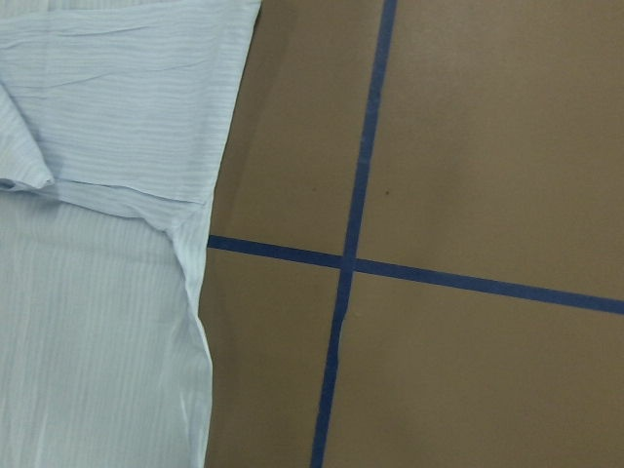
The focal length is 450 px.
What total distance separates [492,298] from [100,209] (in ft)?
0.992

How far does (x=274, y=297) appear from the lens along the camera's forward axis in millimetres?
340

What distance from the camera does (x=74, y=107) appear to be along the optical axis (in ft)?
1.162

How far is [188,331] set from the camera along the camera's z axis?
336 millimetres

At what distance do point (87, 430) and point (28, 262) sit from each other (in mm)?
138

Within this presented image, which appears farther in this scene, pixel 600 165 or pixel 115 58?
pixel 115 58

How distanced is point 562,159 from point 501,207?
0.055 meters

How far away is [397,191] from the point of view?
0.335 metres

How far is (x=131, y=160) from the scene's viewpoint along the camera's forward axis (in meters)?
0.347

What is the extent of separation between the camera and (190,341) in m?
0.336

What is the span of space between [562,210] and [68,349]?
0.385 meters

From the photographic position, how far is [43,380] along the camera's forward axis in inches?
13.73

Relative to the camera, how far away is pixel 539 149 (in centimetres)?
32.8

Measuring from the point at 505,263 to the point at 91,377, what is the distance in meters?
0.323

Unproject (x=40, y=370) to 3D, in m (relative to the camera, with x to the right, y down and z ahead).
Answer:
(-0.212, 0.107, 0.349)

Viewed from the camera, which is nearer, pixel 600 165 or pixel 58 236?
pixel 600 165

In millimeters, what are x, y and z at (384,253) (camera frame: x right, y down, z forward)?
(53, 15, 335)

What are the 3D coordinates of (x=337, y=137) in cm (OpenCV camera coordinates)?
(1.9, -7.1, 34.0)

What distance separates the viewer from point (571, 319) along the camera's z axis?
324 mm

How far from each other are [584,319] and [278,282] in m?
0.223
